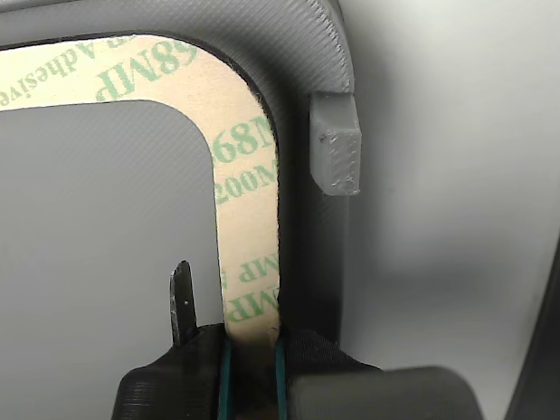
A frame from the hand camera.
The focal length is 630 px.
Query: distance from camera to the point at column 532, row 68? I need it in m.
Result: 0.167 metres
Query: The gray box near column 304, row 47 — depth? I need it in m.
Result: 0.125 metres
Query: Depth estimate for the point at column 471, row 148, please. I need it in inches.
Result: 7.1 inches
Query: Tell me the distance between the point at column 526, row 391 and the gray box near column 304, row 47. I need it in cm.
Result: 17.9 centimetres
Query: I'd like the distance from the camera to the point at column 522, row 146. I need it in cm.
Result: 17.9 centimetres
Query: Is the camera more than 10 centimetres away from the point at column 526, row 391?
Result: yes
